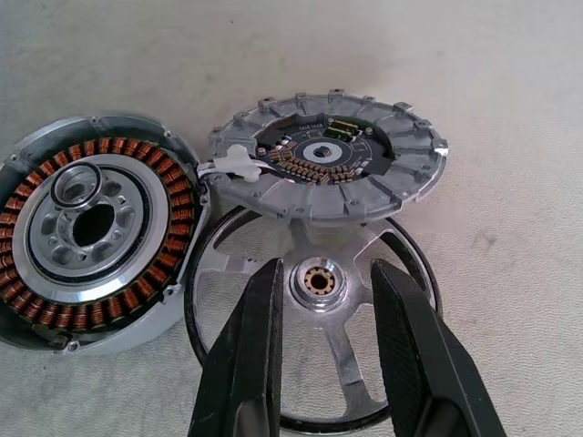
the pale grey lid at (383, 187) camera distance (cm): 12.0
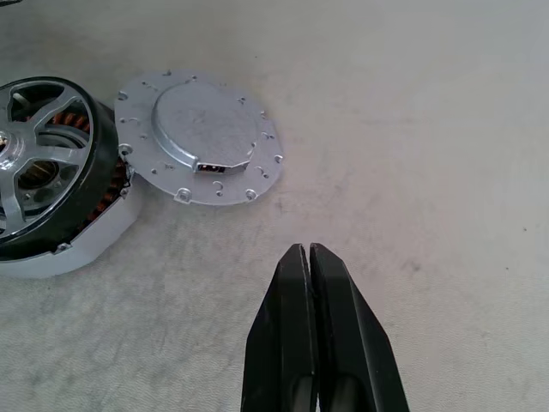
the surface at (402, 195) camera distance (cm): 20.9
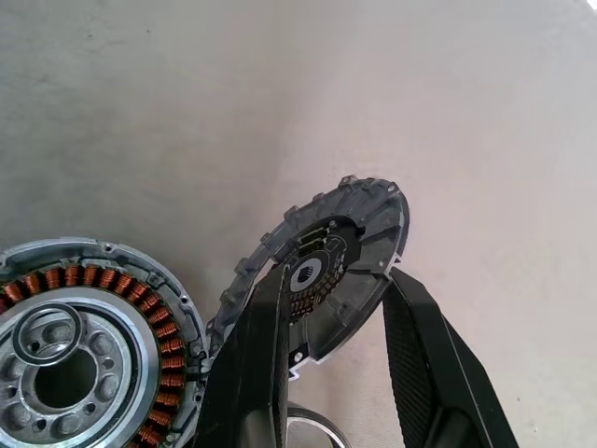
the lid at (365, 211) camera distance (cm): 11.0
